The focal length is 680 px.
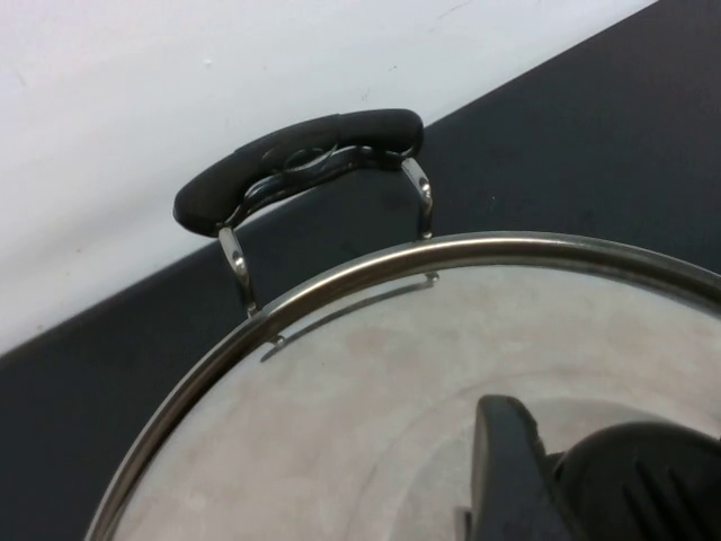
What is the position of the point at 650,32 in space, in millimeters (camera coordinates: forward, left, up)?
(454, -195, 164)

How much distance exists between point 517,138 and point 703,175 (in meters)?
0.102

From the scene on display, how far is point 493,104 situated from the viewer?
1.387ft

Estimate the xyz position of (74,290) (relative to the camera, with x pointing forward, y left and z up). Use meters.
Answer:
(0.382, 0.157, -0.006)

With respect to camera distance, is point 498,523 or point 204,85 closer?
point 498,523

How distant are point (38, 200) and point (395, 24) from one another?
0.677 ft

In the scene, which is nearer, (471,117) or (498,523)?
(498,523)

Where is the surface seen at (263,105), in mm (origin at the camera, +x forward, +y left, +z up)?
(363, 50, 93)

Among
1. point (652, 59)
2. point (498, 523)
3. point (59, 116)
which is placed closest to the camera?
point (498, 523)

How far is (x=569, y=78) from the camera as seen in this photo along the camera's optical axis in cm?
43.2

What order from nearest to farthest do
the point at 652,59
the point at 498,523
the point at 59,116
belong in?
the point at 498,523 → the point at 59,116 → the point at 652,59

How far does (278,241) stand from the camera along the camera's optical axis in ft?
1.275

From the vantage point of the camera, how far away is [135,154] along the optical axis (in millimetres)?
344

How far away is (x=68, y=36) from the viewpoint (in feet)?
0.947

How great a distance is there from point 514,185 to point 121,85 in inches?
8.25

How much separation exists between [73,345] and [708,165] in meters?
0.361

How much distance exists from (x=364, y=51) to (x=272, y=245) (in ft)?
0.389

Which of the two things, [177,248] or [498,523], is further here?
[177,248]

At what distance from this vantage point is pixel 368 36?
0.369 m

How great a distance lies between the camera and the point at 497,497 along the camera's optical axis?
79 millimetres

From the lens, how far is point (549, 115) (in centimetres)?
41.2

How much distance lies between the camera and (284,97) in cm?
36.6

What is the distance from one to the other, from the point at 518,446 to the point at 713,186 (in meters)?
0.331
